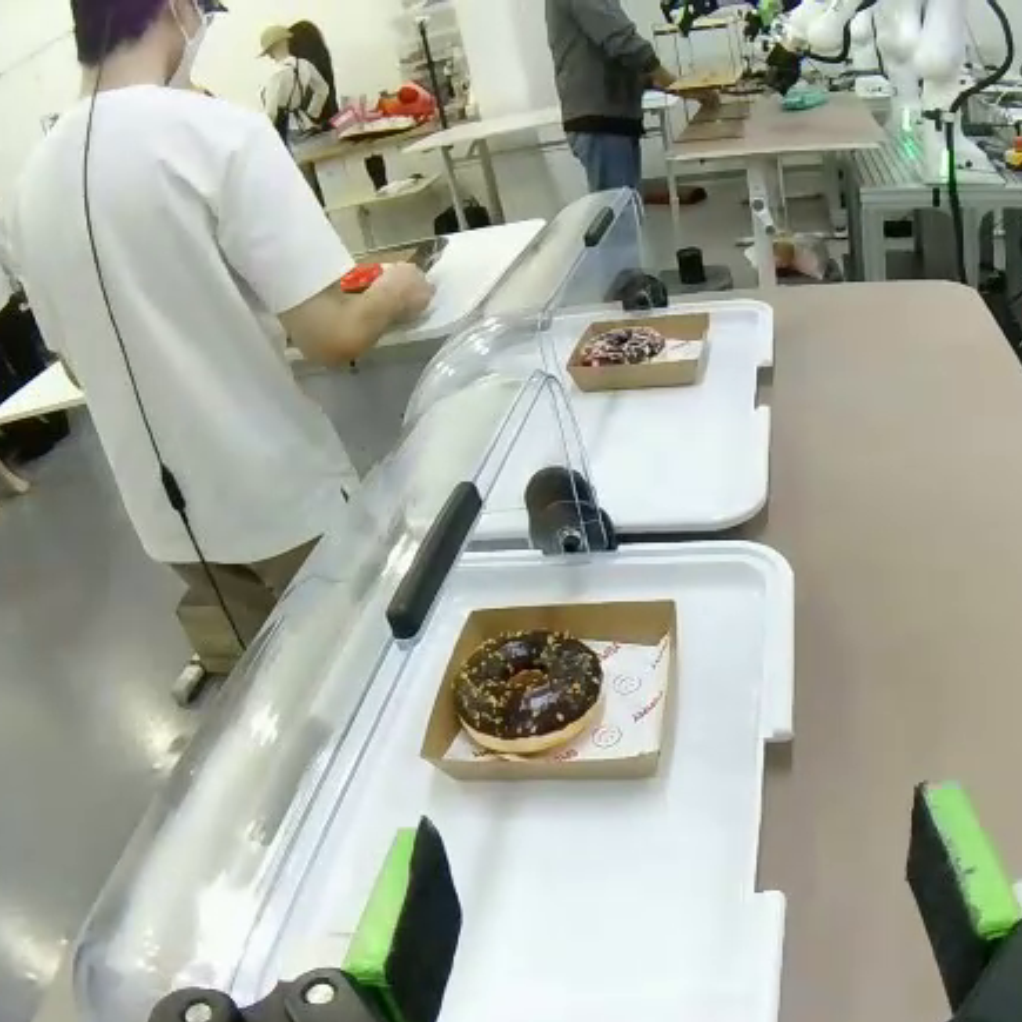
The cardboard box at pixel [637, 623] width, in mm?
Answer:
148 mm.
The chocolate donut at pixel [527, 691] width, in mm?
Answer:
89 mm.
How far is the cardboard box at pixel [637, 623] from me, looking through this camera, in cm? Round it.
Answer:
56 cm.
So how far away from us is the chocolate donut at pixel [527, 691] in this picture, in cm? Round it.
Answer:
51 cm.
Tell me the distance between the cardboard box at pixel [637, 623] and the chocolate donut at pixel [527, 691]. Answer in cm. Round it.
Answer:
10 cm.
